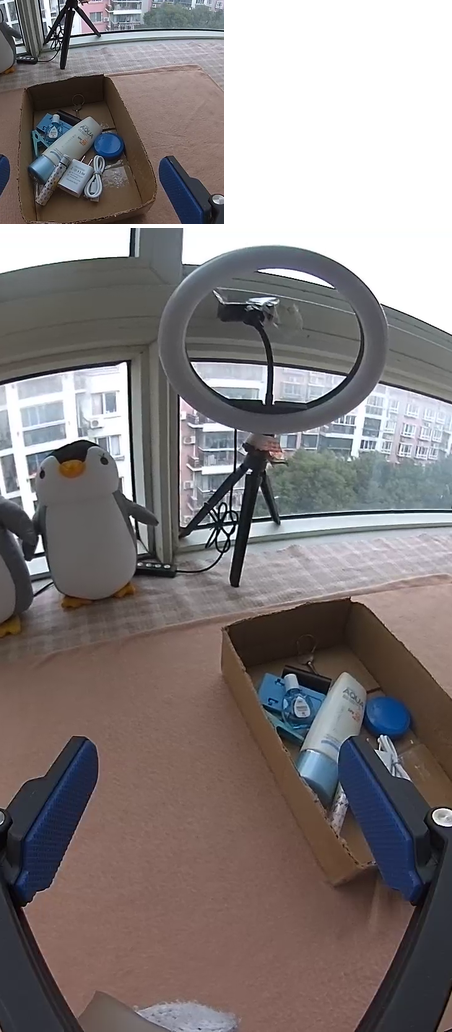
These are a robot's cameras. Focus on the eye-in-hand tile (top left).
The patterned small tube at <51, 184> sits 0.252 m from the camera.
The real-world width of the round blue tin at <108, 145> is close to 0.051 m.
